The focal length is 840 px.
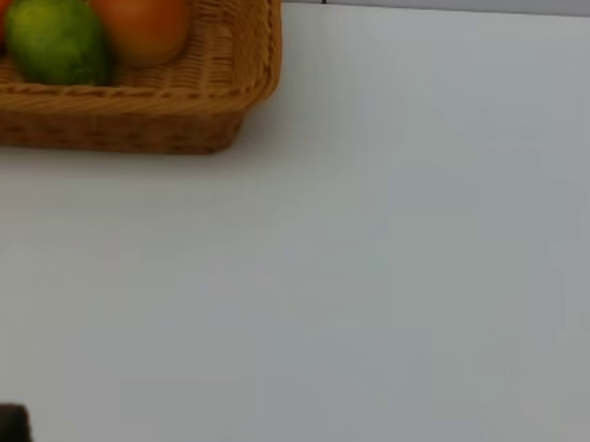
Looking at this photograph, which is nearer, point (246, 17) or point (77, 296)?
point (77, 296)

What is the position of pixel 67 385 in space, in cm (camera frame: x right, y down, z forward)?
(-11.4, 8.3, 42.4)

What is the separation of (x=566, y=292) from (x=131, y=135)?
277 millimetres

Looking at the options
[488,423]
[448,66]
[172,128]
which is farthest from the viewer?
[448,66]

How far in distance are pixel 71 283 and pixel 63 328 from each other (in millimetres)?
31

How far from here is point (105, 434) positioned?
15.97 inches

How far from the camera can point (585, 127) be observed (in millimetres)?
588

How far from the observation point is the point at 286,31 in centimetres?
65.5

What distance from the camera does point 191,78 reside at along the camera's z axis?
1.936ft

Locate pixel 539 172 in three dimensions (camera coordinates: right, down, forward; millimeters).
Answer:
(160, -32, 553)

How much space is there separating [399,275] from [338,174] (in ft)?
0.29

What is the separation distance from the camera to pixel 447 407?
0.42m

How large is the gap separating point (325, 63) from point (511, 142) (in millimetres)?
150

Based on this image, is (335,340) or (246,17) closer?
(335,340)

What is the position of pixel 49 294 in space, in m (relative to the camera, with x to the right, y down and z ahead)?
(-0.135, 0.041, 0.463)

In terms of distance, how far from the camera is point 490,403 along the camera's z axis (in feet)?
1.40

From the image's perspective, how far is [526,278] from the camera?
19.17 inches

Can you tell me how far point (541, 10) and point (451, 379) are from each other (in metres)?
0.37

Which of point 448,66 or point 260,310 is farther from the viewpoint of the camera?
point 448,66

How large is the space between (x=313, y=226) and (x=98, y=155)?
0.15 meters

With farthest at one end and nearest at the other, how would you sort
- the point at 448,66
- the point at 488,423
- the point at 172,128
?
the point at 448,66 → the point at 172,128 → the point at 488,423

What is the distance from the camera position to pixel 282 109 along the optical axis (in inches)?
23.12

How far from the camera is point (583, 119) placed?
59.5 cm
